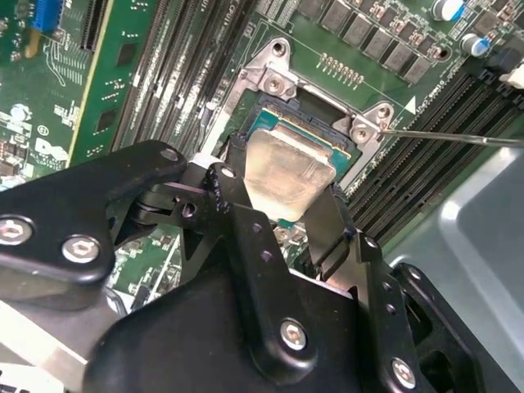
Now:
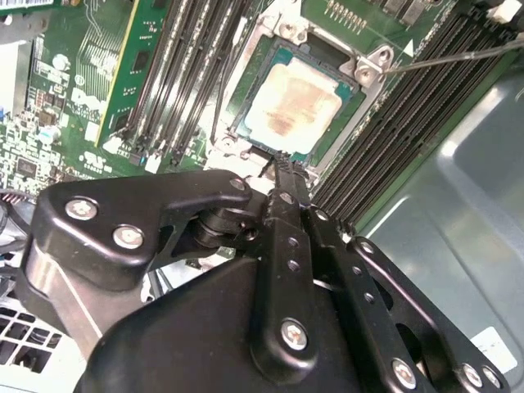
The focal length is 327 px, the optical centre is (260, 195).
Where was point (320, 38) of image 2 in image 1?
[311, 94]
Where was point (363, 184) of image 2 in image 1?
hidden
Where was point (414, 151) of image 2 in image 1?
[414, 210]
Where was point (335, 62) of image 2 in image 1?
[328, 118]
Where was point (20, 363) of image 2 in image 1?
out of view
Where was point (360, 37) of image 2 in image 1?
[357, 92]
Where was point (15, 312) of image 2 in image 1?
out of view
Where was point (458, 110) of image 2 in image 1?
[463, 170]
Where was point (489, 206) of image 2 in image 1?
[496, 291]
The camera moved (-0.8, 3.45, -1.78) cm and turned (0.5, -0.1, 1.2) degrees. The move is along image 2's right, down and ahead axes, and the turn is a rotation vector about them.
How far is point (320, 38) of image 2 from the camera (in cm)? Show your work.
In image 1: (311, 94)
Lens distortion: small
Without the rotation = (311, 94) rotated by (-0.5, 0.1, -1.2) degrees = (309, 96)
Disparity in y = 96 - 38 = 58 px
Pixels from centre = 96 - 195 = -99 px
Depth = (focal length * move down - pixels from centre * move ahead) / disparity = (327 * 3.45 - (-99) * (-1.78)) / 58 = (1128.15 - 176.22) / 58 = 951.93 / 58 = 16.4 cm
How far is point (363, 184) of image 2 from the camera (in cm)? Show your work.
In image 1: hidden, so can't triangulate
Depth by eye ~ 20.9 cm
